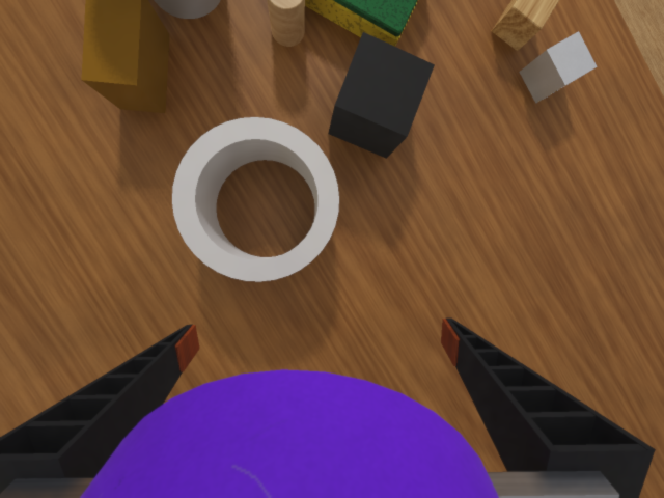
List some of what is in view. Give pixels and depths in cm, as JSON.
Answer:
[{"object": "cube", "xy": [379, 97], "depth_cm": 20.2}, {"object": "block", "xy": [557, 67], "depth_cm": 23.5}, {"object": "cylinder", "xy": [287, 21], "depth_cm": 21.8}]

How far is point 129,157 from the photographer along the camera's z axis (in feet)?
0.773

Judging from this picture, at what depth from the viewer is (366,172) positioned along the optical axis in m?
0.253

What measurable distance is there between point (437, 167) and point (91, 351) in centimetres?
30.2

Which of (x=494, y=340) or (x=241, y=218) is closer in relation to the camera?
(x=241, y=218)

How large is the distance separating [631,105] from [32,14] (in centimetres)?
48.2

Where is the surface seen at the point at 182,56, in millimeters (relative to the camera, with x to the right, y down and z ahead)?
(-114, -146, 238)

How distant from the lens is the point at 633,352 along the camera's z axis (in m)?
0.276

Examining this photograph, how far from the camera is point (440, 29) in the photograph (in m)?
0.257

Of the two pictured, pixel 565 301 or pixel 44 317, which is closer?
pixel 44 317

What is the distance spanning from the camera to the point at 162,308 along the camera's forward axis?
0.239m

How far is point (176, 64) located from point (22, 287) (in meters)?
0.200

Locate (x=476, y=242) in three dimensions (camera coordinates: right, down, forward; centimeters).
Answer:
(12.0, -0.6, 26.2)

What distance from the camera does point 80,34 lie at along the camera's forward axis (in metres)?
0.232

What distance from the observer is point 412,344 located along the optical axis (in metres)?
0.257

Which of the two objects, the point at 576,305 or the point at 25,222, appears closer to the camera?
the point at 25,222

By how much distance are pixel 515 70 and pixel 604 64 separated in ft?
0.270

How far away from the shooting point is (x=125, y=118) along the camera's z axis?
9.25 inches
